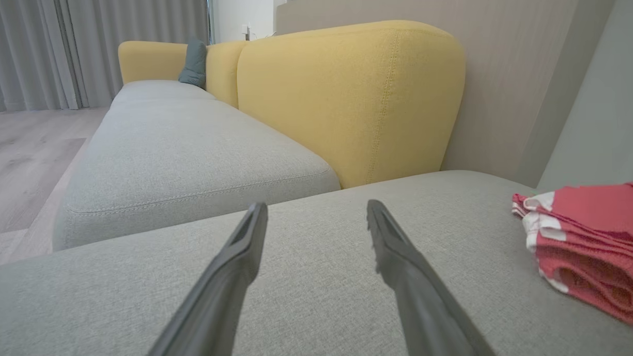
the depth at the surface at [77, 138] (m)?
about 1.726 m
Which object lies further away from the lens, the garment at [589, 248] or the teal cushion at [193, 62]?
the teal cushion
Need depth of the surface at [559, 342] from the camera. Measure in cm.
about 18.0 cm
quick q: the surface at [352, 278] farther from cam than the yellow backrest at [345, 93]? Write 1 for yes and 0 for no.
0
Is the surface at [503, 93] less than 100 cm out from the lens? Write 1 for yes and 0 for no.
1
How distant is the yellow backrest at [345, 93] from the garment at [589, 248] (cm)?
about 53.0 cm
